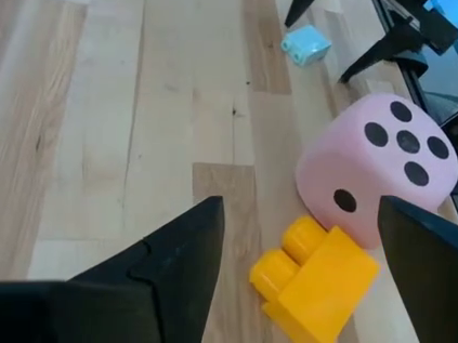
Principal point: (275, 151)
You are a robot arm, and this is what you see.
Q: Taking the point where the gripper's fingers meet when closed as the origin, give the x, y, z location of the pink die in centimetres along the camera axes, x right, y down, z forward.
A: [4.9, -1.1, 9.1]
